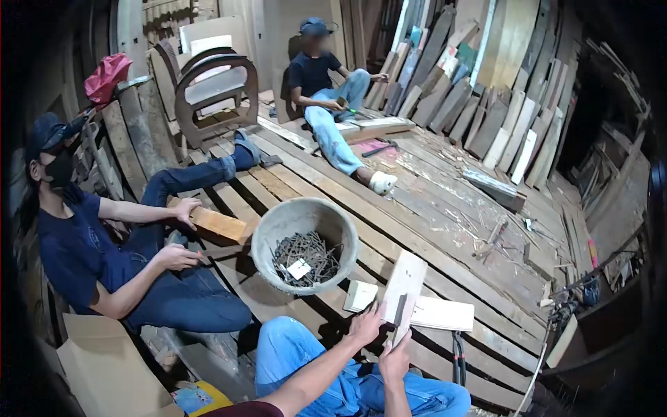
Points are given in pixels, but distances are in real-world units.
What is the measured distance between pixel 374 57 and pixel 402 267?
101.75 inches

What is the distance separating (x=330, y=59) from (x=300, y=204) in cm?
126.4

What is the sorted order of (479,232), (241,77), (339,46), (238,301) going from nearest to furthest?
(238,301) < (479,232) < (241,77) < (339,46)

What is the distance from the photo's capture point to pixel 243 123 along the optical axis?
1241 mm

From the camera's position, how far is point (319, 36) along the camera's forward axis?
3.356ft

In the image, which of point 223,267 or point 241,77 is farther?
point 241,77

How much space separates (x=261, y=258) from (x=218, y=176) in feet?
1.855

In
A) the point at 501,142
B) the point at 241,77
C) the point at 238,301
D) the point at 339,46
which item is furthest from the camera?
the point at 339,46

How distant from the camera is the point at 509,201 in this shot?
1056 millimetres

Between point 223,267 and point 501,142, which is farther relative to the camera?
point 501,142

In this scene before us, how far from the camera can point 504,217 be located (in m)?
1.062

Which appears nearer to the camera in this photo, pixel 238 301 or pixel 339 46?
pixel 238 301

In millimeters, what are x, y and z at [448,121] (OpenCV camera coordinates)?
(922, -711, 1516)

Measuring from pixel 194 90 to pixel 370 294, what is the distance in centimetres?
146.2

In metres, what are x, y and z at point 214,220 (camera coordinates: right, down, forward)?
(-0.444, 0.048, 0.672)

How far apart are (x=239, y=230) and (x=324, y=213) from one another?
0.302m

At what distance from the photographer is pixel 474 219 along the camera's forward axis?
103.6 centimetres

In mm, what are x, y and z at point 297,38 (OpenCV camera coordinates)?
(-262, -1064, 1023)

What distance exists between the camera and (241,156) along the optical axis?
93.2 cm

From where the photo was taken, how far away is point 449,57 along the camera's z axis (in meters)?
1.339

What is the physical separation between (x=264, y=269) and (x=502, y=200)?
4.643ft

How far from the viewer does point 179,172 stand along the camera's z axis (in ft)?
2.405

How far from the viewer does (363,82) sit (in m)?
1.266
